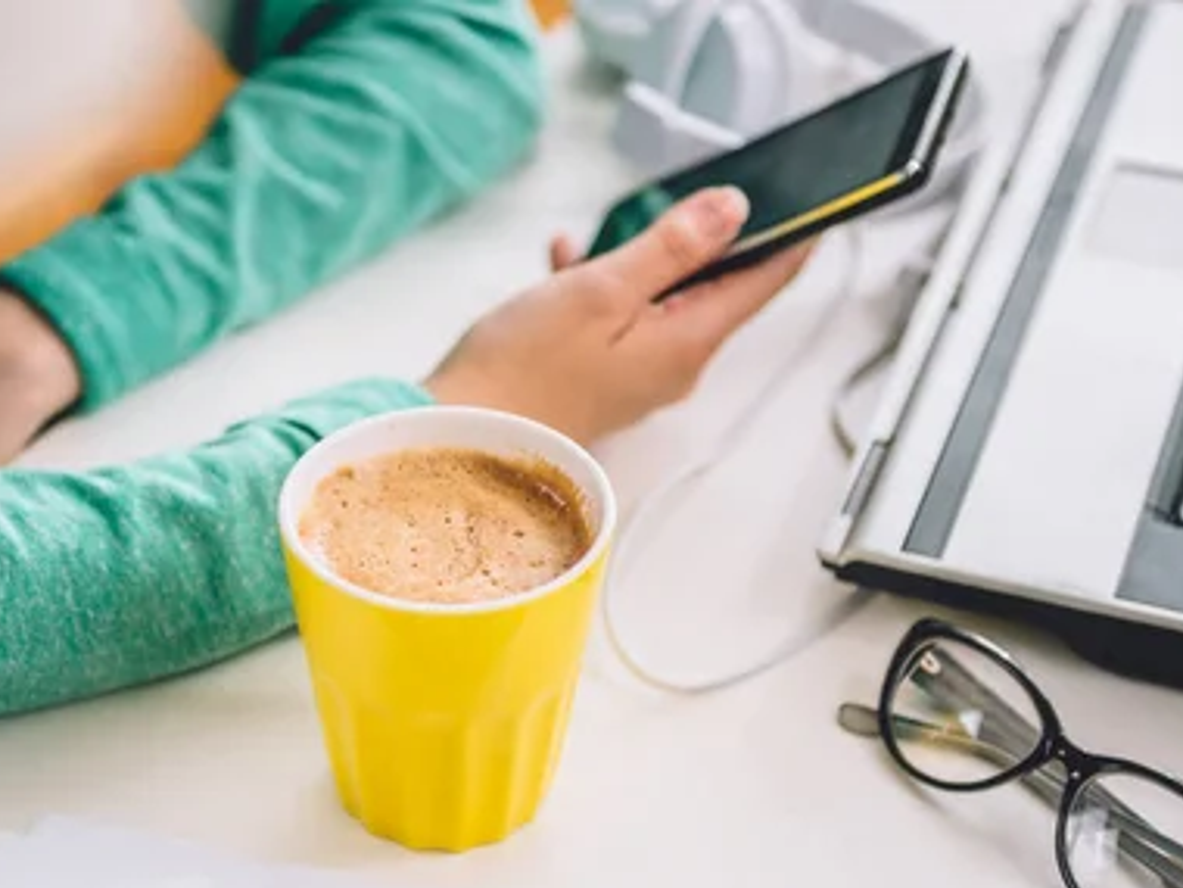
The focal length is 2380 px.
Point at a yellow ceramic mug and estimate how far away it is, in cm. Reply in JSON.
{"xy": [443, 665], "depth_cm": 57.4}
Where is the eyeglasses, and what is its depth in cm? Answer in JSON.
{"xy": [1094, 796], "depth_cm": 63.5}
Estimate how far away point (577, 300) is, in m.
0.733
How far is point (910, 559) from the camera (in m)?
0.669
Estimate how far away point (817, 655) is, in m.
0.686
